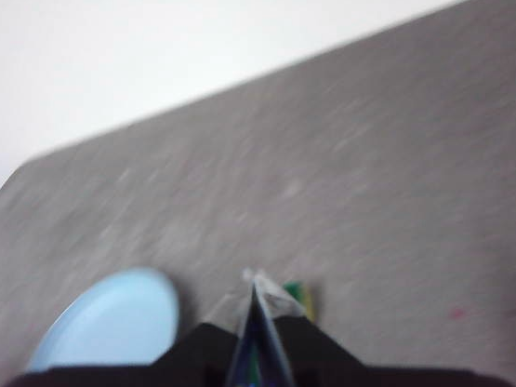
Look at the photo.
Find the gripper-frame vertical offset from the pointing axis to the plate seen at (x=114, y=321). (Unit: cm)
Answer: down: 24.3 centimeters
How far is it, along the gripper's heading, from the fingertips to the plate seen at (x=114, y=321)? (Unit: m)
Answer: 0.305 meters
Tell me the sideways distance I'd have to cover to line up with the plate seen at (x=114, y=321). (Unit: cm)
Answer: left: 16.7 centimeters
